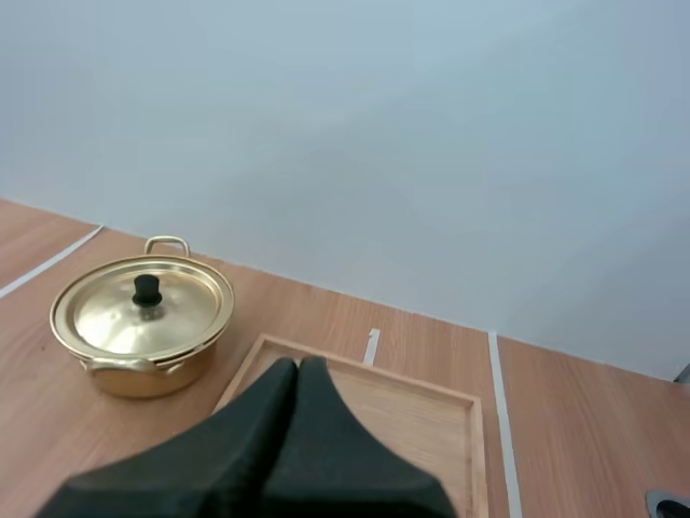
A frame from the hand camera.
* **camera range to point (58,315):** 0.391 metres.
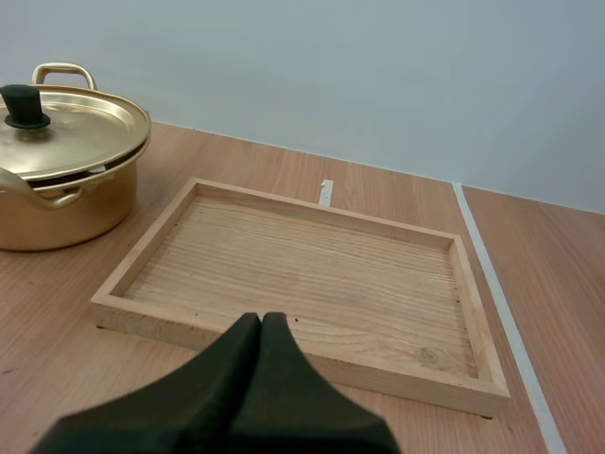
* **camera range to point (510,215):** 0.433 metres.
